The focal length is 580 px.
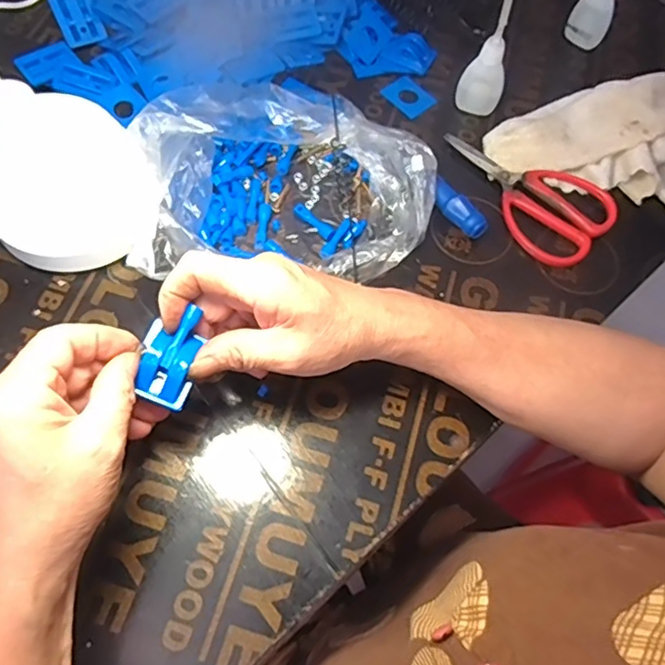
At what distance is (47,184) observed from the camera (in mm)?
420

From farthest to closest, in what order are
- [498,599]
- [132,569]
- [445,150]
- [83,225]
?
[445,150] > [83,225] > [132,569] > [498,599]

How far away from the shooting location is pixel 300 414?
0.378 metres

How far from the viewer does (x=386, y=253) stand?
42.9 centimetres

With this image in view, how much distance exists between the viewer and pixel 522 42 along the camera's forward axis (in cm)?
55.0

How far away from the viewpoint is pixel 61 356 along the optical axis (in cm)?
27.3

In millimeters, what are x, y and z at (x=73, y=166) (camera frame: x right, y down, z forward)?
(-192, -123, 429)

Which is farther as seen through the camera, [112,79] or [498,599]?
[112,79]

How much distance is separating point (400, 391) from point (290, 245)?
0.138m

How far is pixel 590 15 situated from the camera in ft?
1.725

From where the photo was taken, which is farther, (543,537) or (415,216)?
(415,216)

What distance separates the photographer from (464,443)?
37.6cm

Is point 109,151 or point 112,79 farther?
point 112,79

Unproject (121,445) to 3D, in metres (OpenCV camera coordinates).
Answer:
(-0.099, 0.053, 0.273)

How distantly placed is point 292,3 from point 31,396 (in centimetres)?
43.5

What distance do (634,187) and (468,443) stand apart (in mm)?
260

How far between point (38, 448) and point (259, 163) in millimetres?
288

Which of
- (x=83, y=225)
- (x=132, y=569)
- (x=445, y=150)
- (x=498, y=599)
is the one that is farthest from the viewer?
(x=445, y=150)

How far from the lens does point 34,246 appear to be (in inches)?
15.72

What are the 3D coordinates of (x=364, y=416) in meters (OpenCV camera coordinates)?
(0.021, 0.055, 0.380)

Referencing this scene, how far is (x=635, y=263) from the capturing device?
1.455 feet

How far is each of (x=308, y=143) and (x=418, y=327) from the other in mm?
214

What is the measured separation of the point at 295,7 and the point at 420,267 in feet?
0.913
